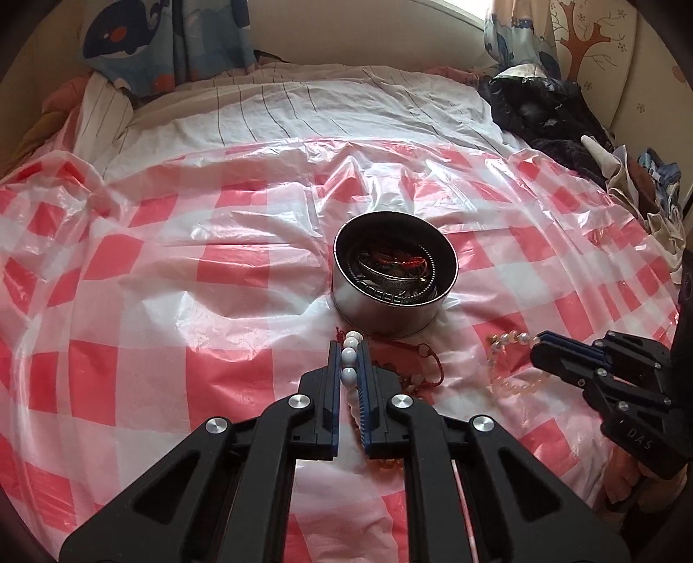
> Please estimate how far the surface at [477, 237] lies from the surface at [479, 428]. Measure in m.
0.249 m
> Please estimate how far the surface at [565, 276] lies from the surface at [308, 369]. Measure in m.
0.298 m
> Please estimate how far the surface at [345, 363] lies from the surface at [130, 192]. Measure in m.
0.348 m
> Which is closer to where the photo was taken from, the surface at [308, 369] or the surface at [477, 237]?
the surface at [308, 369]
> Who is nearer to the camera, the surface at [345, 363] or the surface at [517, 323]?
the surface at [345, 363]
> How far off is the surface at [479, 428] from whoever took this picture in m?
0.063 m
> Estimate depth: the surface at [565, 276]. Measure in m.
0.235 m
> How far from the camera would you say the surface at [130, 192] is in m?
0.252 m
